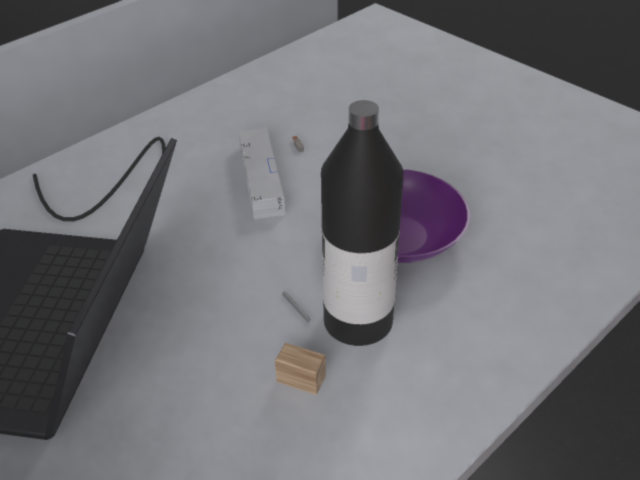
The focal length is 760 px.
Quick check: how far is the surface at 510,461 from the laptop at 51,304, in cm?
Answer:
Around 117.5 centimetres.
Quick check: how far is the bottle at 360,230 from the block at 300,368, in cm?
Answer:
Around 17.5 centimetres.
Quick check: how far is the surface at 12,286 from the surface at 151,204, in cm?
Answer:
Around 23.7 centimetres.
